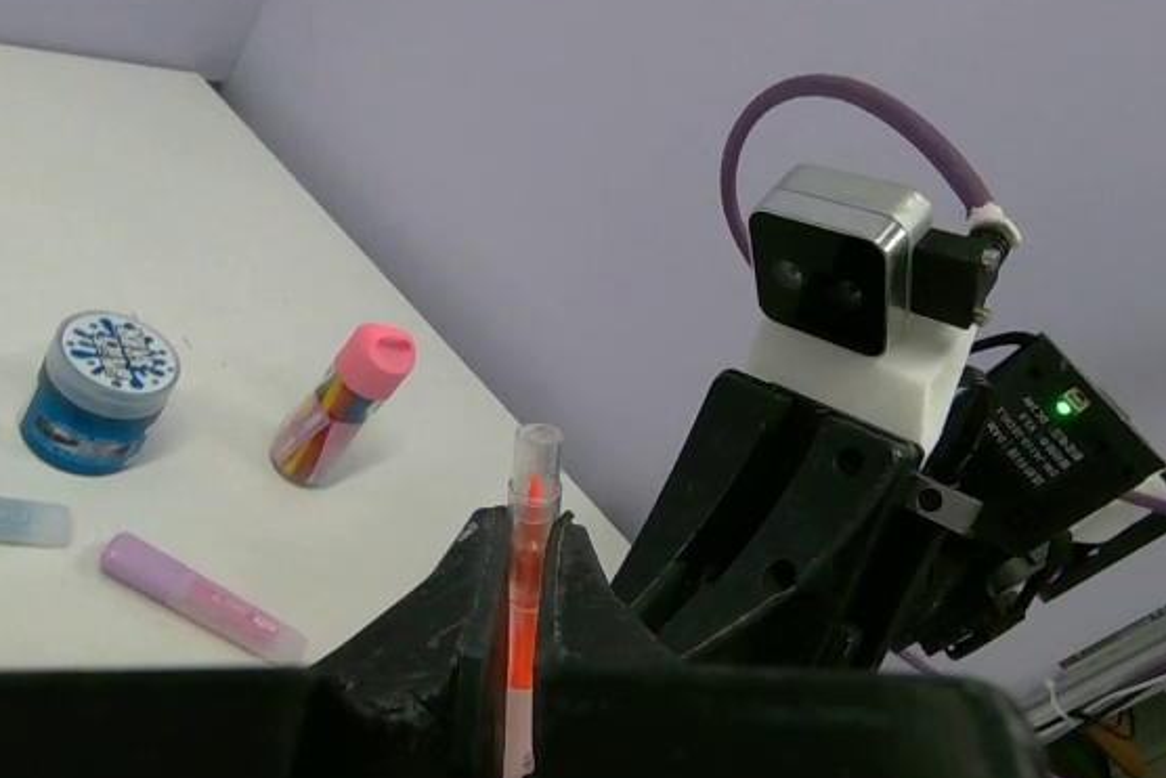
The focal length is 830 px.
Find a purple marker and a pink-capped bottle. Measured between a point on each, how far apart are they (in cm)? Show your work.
Purple marker: pixel (133, 560), depth ~ 42.7 cm
Pink-capped bottle: pixel (376, 357), depth ~ 49.7 cm
Difference across the image ~ 15.9 cm
Depth difference = 49.7 - 42.7 = 7.0 cm
Straight-line distance = sqrt(difference across the image**2 + depth difference**2) = sqrt(15.9**2 + 7.0**2) = 17.4 cm
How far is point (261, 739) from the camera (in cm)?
3.5
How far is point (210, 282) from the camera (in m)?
0.641
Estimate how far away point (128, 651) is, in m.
0.413
